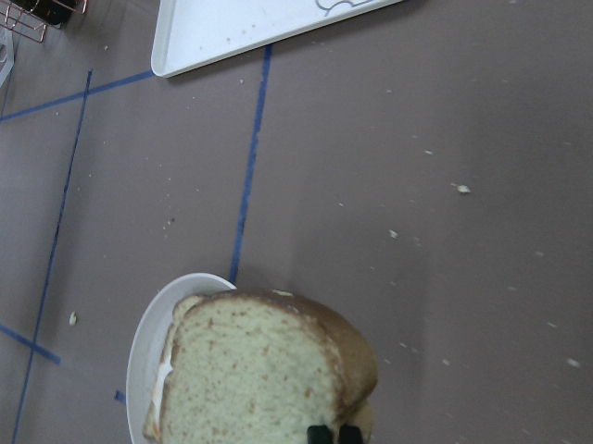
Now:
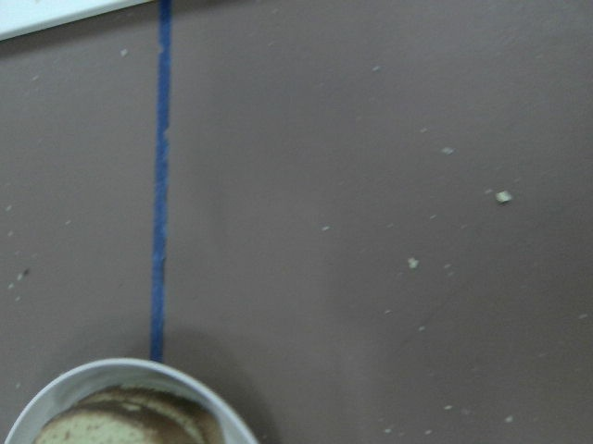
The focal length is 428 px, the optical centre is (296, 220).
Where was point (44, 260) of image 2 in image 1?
[179, 212]
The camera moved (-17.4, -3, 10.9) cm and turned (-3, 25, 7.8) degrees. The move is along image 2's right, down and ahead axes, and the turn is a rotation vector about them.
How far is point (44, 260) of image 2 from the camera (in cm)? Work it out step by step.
Match in image 1: (179, 212)
Lens distortion: small
Without the rotation = (179, 212) rotated by (3, -25, -7.8) degrees = (-68, 220)
Parallax in x = -68 - 44 = -112 px
Pixels from centre = -68 - 296 = -364 px
Depth = (focal length * move right - pixels from centre * move ahead) / parallax = (428 * (-17.4) - (-364) * 10.9) / (-112) = (-7447.2 - (-3967.6)) / (-112) = -3479.6 / (-112) = 31.1 cm
